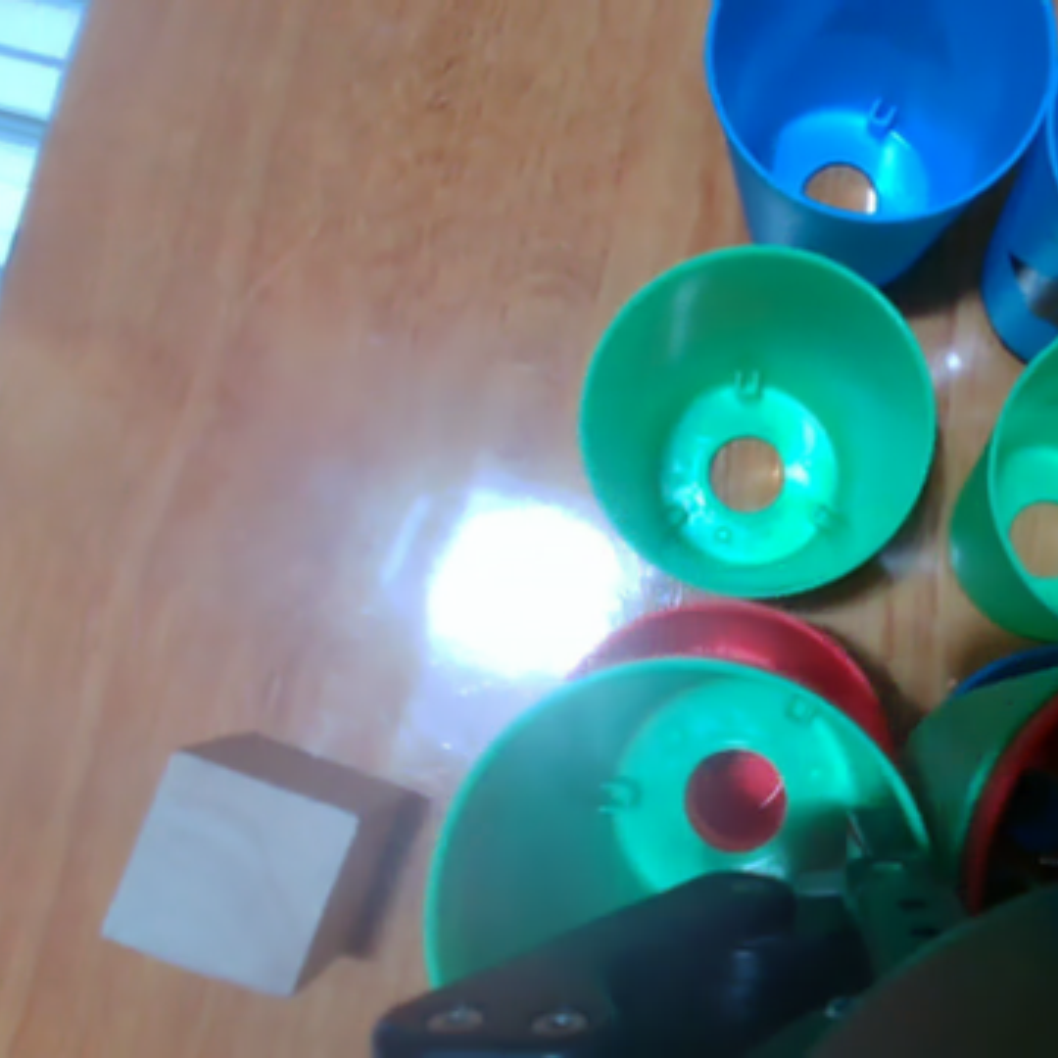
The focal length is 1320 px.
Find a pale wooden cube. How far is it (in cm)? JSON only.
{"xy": [242, 900], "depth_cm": 31.6}
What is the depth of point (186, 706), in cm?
37.2
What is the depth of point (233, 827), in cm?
31.8
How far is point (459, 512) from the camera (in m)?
0.376
